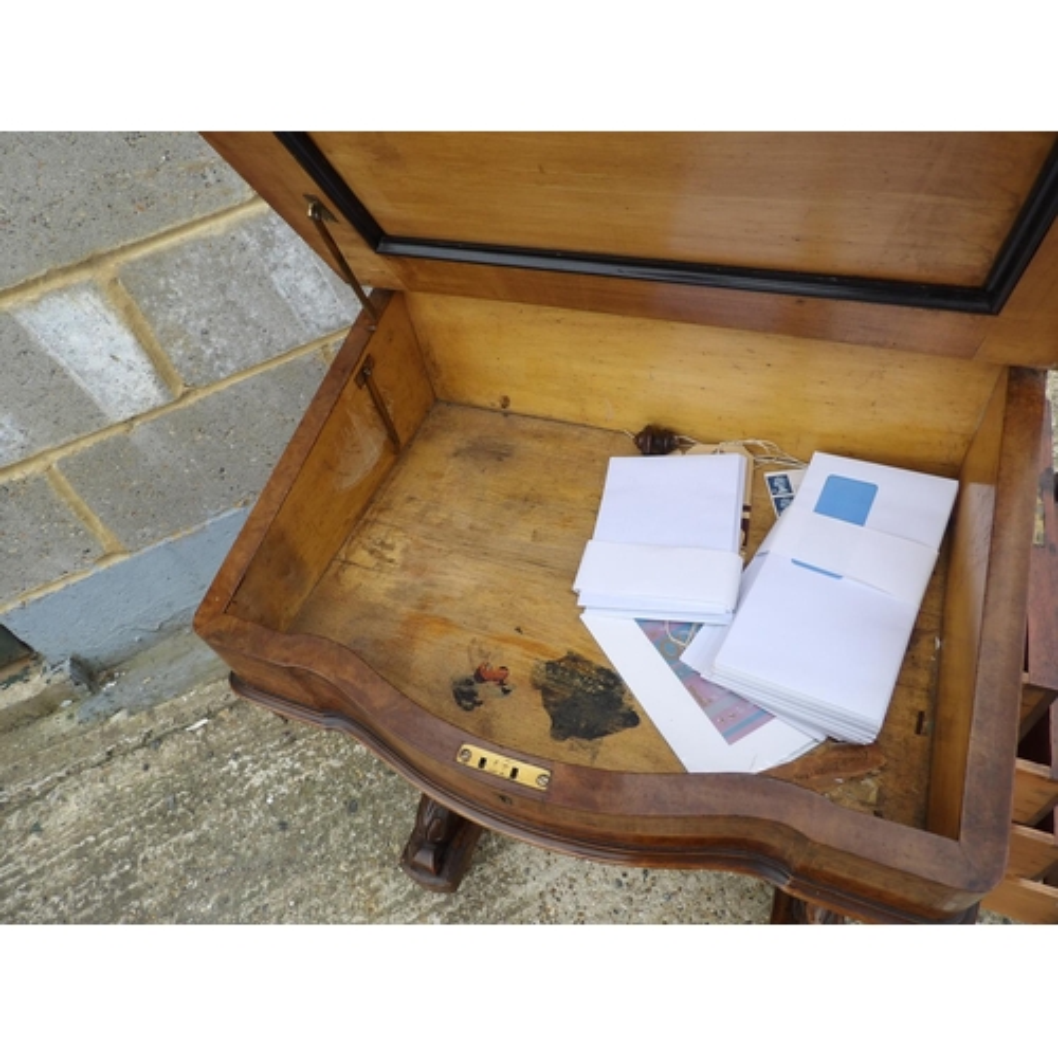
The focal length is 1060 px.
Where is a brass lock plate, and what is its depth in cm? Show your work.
Pixel: (502, 767)
Endpoints: (455, 754), (549, 781)
Size in the image = √((549 − 455)² + (781 − 754)²) = 98 px
Actual size ≈ 6.2 cm
Distance = focal length × actual size ÷ size in the image = 1060 × 6.2 ÷ 98 = 67.1 cm
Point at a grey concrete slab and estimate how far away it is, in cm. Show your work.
Pixel: (195, 455)
Endpoints: (96, 511), (331, 358)
Size in the image = √((331 − 96)² + (511 − 358)²) = 280 px
Actual size ≈ 31.2 cm
Distance = focal length × actual size ÷ size in the image = 1060 × 31.2 ÷ 280 = 118.1 cm
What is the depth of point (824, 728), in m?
0.748
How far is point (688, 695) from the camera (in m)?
0.790
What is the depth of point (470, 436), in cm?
99.7
